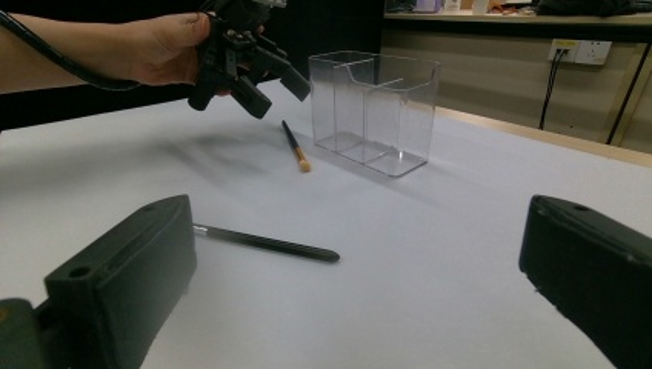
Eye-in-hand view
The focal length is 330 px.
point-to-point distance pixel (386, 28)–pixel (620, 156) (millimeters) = 1479
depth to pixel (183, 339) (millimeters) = 179
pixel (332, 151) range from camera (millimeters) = 383
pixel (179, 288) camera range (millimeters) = 80
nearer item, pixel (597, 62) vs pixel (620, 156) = pixel (620, 156)
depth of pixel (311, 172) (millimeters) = 341
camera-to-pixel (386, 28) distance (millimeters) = 1671
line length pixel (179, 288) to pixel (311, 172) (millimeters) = 265
